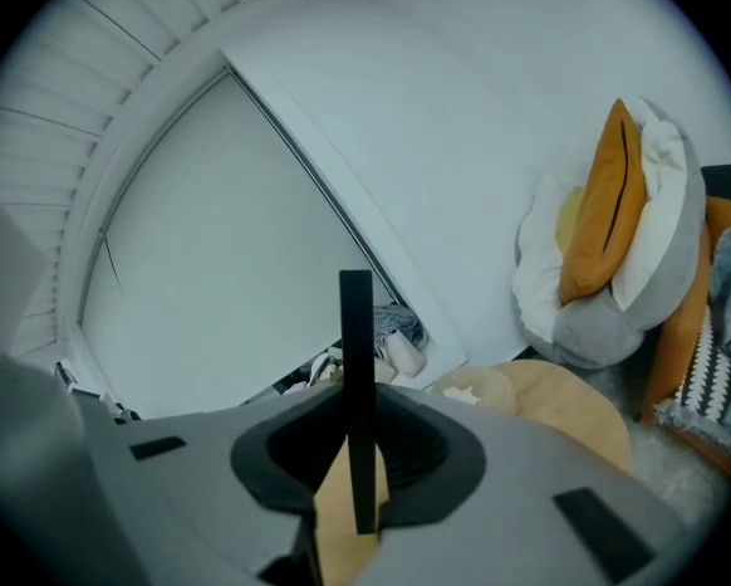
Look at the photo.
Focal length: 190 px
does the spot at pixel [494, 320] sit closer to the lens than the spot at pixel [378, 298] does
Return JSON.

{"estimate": true}

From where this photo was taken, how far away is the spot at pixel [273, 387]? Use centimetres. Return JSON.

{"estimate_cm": 105.5}

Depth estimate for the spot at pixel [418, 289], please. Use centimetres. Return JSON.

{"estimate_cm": 71.9}

